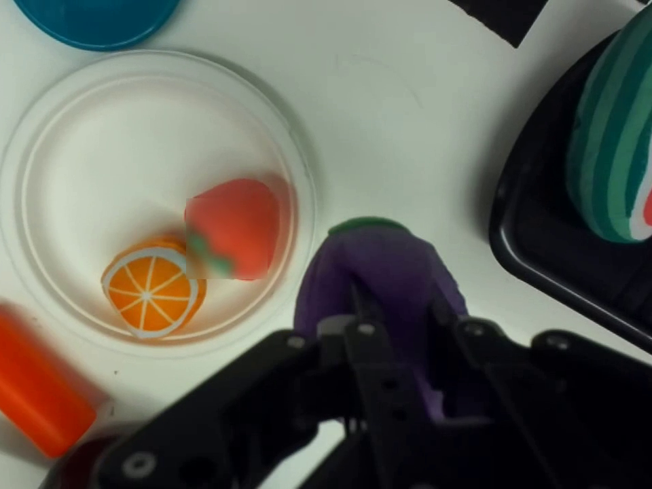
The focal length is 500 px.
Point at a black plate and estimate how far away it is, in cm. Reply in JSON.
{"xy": [515, 252], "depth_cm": 29.1}
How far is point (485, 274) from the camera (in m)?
0.325
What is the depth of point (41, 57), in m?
0.276
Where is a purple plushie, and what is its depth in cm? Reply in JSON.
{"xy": [379, 265], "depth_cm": 15.8}
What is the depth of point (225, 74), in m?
0.280
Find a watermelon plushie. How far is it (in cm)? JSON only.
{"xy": [621, 150], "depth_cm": 24.5}
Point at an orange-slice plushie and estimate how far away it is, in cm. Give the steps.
Pixel: (149, 291)
Edges: (132, 247), (178, 329)
Size in the image = sqrt((178 - 132)^2 + (329 - 247)^2) = 94 px
Physical size: about 5.1 cm
Depth = focal length * physical size / size in the image = 500 * 5.1 / 94 = 27.1 cm
